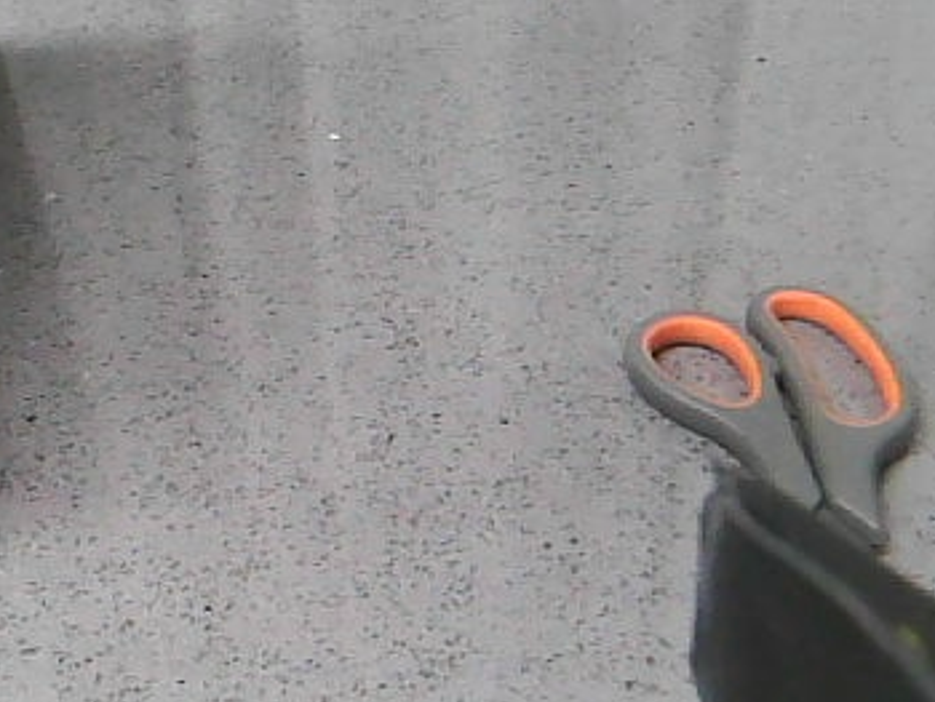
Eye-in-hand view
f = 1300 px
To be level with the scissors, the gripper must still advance 22 cm.
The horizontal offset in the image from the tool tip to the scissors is 15 cm to the right.
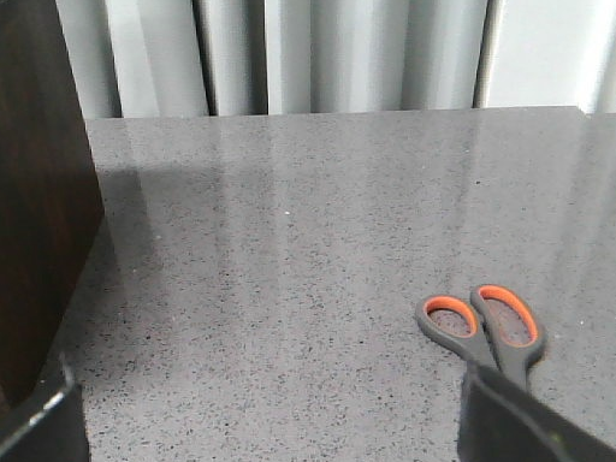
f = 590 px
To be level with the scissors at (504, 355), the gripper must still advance 22 cm.
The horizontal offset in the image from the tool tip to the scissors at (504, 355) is 15 cm to the right.
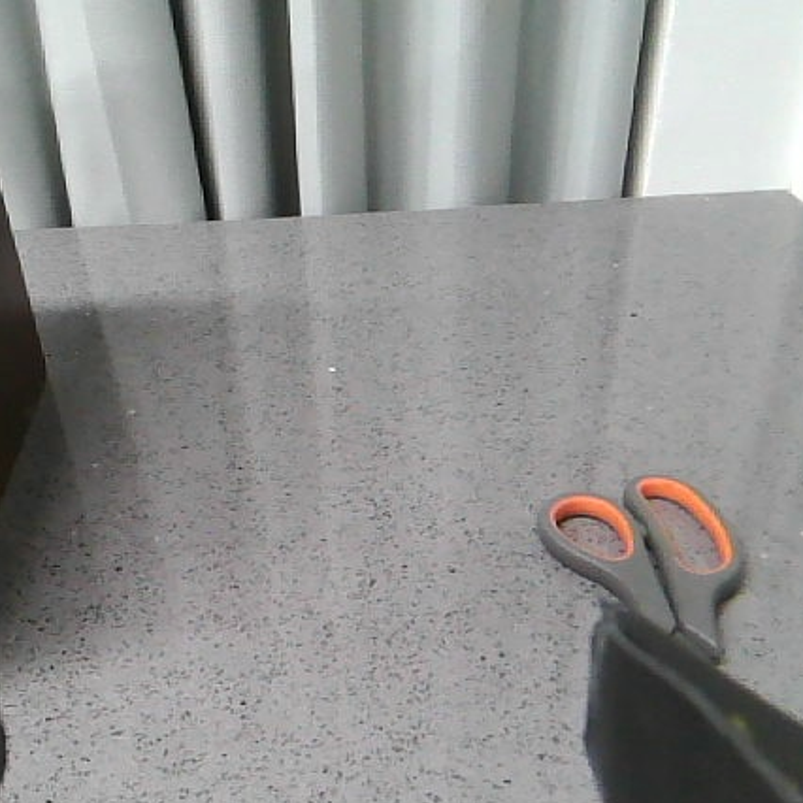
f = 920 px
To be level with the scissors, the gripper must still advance 22 cm.
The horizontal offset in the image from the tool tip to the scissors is 15 cm to the right.
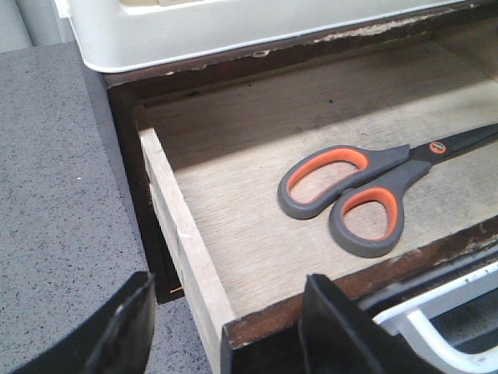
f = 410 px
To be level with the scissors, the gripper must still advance 15 cm.
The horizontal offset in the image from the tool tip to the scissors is 10 cm to the right.
